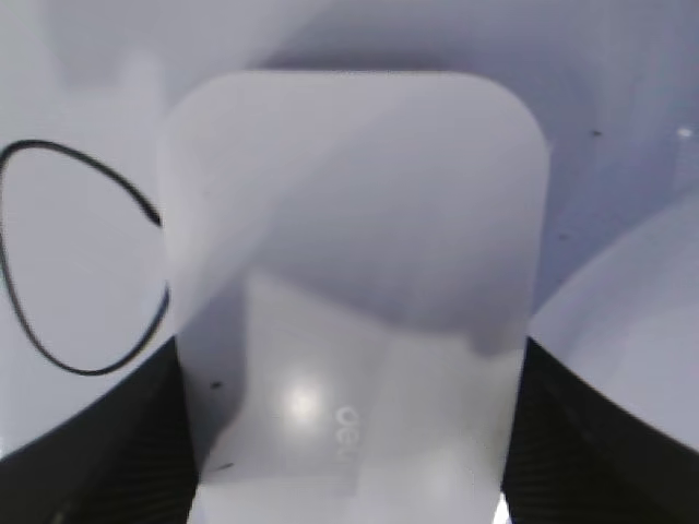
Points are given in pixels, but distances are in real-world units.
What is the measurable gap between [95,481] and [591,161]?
0.346 ft

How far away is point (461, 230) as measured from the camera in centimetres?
9.5

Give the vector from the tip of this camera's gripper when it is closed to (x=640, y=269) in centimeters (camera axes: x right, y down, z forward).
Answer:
(6.8, -1.9, 0.4)

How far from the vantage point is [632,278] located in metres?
0.126

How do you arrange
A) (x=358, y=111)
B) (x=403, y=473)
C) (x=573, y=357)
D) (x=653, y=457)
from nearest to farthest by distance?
(x=653, y=457), (x=358, y=111), (x=403, y=473), (x=573, y=357)

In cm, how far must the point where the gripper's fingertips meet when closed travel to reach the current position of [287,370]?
2.0

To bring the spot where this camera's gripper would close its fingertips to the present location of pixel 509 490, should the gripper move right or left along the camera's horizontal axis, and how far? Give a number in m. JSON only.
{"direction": "right", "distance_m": 0.031}

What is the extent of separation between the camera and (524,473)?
0.095 meters

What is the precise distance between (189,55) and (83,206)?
42mm

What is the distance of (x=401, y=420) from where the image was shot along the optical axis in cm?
10.9

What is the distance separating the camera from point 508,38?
103mm

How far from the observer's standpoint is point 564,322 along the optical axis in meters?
0.132

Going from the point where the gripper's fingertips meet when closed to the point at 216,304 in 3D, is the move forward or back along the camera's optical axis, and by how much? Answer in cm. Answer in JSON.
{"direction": "back", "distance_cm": 2.1}

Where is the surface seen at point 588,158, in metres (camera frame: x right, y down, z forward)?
(0.050, -0.018, 0.114)

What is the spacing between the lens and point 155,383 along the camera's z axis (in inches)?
3.52

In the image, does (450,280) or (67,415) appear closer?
(450,280)

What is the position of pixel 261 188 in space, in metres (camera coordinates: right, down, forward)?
(-0.016, -0.009, 0.093)

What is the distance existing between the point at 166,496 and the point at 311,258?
0.151ft

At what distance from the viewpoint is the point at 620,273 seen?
0.126m

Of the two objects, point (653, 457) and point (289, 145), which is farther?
point (289, 145)

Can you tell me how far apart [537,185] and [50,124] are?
9.5 cm

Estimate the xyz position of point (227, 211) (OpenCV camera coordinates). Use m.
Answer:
(-0.022, -0.005, 0.095)

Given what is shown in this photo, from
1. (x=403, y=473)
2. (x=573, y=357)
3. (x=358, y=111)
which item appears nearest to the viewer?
(x=358, y=111)

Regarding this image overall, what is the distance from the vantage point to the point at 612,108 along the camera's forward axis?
0.359 feet

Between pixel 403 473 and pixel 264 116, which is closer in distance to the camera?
pixel 264 116
